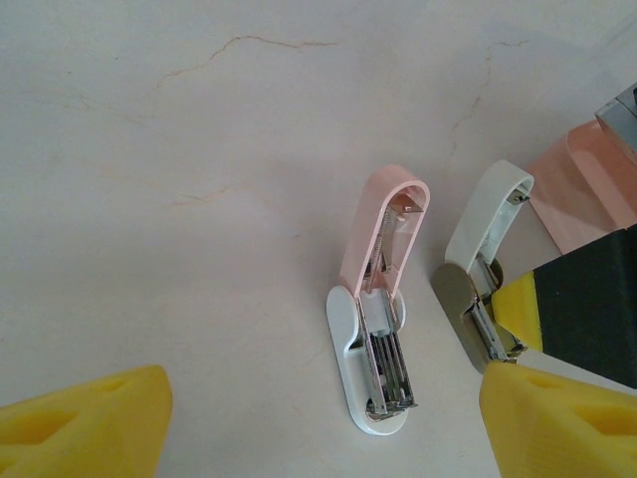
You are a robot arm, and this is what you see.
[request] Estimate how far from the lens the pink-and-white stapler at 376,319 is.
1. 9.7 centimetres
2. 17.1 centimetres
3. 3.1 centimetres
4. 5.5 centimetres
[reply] 2
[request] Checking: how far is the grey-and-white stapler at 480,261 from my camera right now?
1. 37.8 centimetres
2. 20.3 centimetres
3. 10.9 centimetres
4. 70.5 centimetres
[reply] 2
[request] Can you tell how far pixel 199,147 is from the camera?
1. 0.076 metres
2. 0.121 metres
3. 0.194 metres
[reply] 3
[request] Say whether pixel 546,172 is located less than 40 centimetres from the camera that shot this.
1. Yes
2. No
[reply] 1
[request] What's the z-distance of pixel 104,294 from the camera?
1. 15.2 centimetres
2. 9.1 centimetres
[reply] 1
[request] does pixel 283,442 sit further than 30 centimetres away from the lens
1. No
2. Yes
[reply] 1
